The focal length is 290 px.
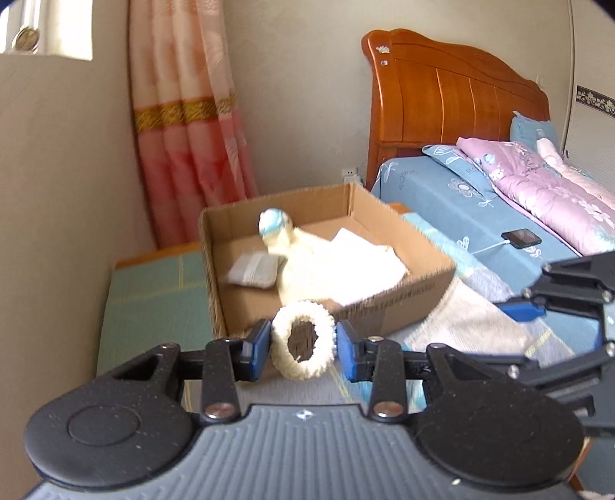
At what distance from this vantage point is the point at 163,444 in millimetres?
45

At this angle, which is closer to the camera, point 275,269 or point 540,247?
point 275,269

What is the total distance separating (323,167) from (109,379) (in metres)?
1.310

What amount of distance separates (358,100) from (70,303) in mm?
1281

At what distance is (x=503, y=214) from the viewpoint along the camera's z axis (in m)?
0.772

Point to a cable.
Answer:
[491, 247]

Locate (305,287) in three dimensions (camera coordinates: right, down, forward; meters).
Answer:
(0.001, 0.033, 0.332)

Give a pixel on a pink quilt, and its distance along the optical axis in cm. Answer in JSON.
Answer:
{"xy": [545, 188], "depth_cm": 73.2}

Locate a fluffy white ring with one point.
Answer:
(301,339)

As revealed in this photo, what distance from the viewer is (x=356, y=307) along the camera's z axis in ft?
0.777

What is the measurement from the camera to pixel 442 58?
102.5cm

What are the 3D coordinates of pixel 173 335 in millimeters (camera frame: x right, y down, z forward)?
(-149, 88, 295)

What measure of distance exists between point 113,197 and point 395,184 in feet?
3.198

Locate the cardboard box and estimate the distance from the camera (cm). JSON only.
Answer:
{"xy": [384, 304], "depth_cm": 25.1}

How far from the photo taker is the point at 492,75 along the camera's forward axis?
1.139m

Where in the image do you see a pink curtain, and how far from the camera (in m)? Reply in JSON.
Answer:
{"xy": [188, 135], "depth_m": 0.664}

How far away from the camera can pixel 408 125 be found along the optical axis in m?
1.091

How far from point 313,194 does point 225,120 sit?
1.503 feet

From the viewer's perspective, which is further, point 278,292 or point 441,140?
point 441,140

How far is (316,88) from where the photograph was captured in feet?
3.467

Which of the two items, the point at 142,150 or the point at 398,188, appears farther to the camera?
the point at 398,188

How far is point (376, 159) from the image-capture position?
1.167 m
